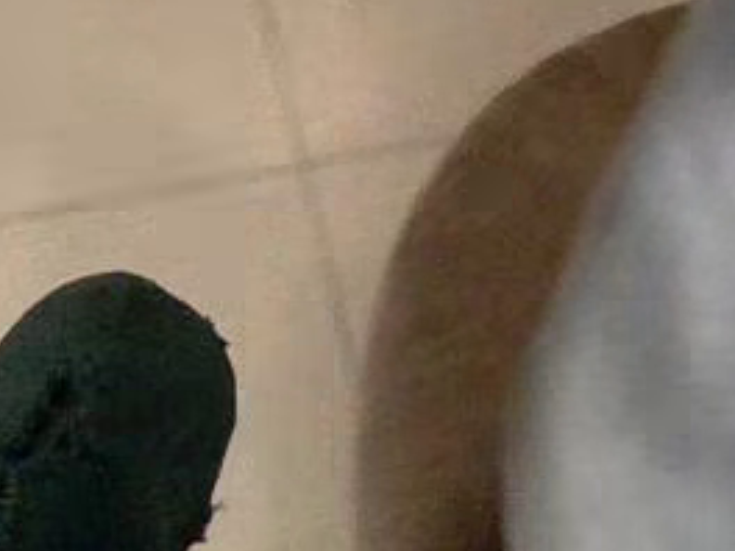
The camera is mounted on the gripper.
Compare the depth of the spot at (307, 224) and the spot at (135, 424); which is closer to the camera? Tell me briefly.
That's the spot at (135, 424).

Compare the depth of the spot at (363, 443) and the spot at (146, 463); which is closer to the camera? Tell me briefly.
That's the spot at (146, 463).

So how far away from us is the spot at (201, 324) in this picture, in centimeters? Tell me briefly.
Estimated at 10 cm.

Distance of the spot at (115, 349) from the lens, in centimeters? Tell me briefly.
Looks like 9 cm.

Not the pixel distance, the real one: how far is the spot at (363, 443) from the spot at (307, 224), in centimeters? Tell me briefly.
approx 52 cm

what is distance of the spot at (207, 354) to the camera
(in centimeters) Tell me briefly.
Somewhere near 10 cm.

